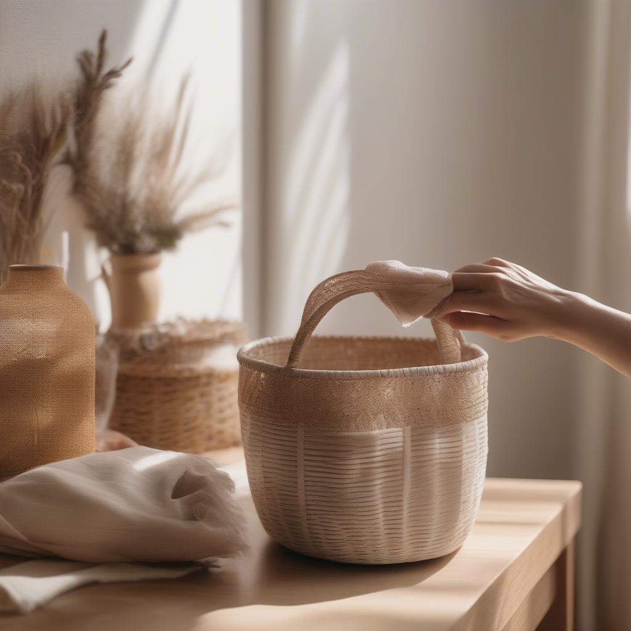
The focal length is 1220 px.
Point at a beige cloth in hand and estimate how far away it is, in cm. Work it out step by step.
Position in the image: (411, 289)
Endpoints: (366, 270), (444, 299)
Apparent size = √((444 − 366)² + (299 − 270)²) = 83 px
Physical size ≈ 9.3 cm
Depth = focal length × physical size / apparent size = 1220 × 9.3 / 83 = 136.7 cm
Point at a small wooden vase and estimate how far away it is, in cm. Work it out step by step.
Position in the image: (134, 289)
Endpoints: (132, 328), (136, 254)
Apparent size = √((136 − 132)² + (328 − 254)²) = 74 px
Physical size ≈ 11.4 cm
Depth = focal length × physical size / apparent size = 1220 × 11.4 / 74 = 187.9 cm
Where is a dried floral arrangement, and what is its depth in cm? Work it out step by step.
Position in the image: (133, 165)
Endpoints: (85, 52), (167, 248)
Apparent size = √((167 − 85)² + (248 − 52)²) = 212 px
Physical size ≈ 32.7 cm
Depth = focal length × physical size / apparent size = 1220 × 32.7 / 212 = 188.2 cm
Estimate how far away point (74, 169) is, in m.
1.753
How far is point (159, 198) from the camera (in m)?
1.953
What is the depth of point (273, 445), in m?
1.358
